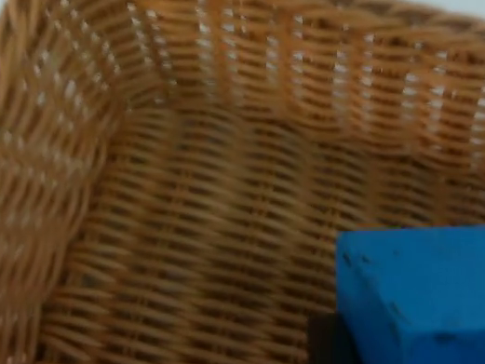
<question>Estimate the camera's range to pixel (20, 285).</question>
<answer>About 185 millimeters</answer>
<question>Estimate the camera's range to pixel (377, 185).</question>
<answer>About 212 millimeters</answer>
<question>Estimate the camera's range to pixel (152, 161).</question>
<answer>About 214 millimeters</answer>
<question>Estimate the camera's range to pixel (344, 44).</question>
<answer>About 191 millimeters</answer>
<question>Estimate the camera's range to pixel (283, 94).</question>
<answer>About 213 millimeters</answer>
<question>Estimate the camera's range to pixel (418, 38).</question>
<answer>About 184 millimeters</answer>
